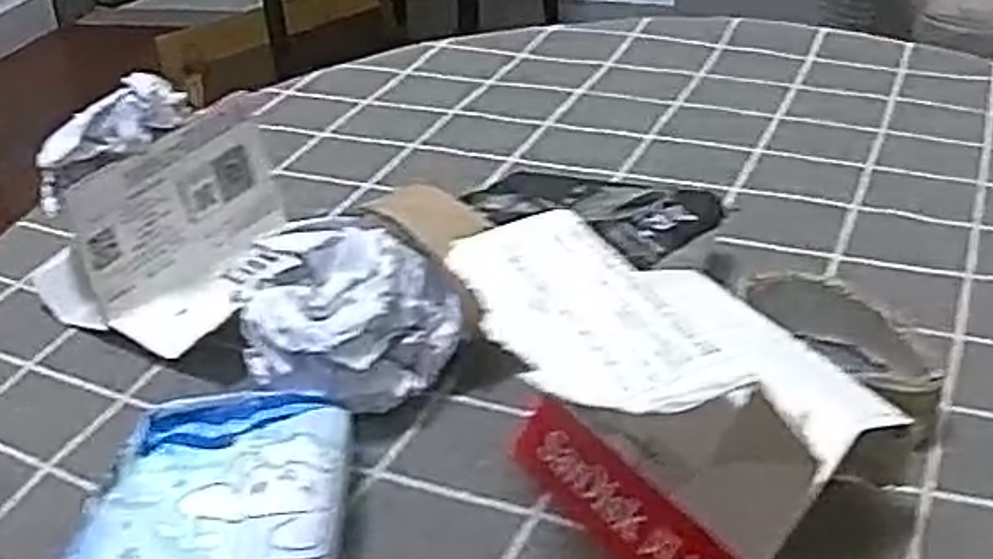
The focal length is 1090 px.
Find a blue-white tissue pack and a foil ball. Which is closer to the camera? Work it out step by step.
Blue-white tissue pack: pixel (236, 526), depth ≈ 20.9 cm
Foil ball: pixel (355, 309), depth ≈ 25.2 cm
Depths: 20.9 < 25.2
Closer: blue-white tissue pack
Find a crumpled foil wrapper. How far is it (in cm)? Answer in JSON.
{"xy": [112, 132], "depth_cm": 28.7}
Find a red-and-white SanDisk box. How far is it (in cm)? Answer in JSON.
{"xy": [680, 451], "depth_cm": 22.2}
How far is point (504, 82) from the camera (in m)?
0.451
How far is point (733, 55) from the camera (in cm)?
46.7
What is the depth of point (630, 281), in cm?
20.9
